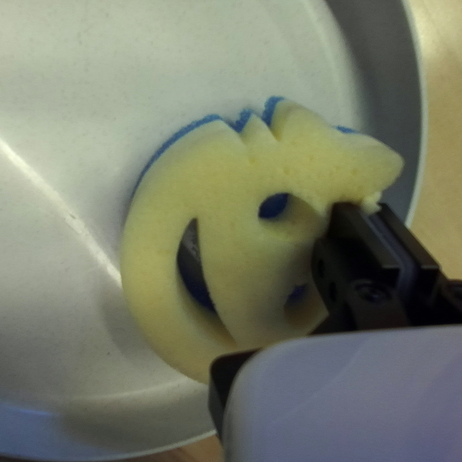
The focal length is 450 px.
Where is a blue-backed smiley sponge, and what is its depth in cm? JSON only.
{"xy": [286, 159], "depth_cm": 14.7}
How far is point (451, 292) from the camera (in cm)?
11.1
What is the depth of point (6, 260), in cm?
18.7
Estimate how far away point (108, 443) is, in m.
0.202
